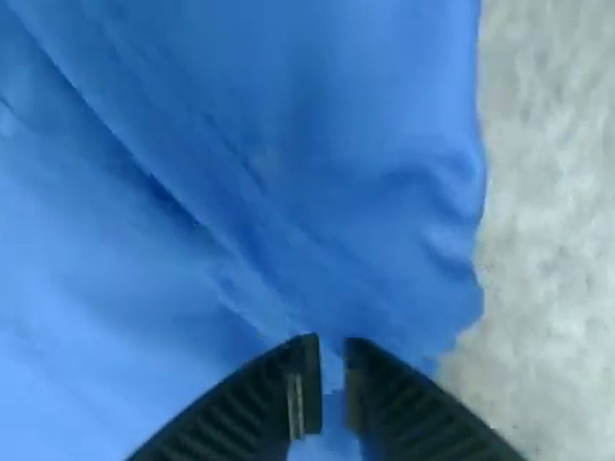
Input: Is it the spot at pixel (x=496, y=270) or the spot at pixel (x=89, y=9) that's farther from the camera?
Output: The spot at pixel (x=496, y=270) is deeper.
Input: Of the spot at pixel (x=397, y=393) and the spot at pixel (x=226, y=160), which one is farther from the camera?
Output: The spot at pixel (x=226, y=160) lies farther out.
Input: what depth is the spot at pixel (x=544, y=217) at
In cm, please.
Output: Maybe 15.1 centimetres.
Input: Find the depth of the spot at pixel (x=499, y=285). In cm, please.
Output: 15.9 centimetres.
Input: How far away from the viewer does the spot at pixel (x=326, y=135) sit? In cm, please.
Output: It's 13.6 centimetres away.
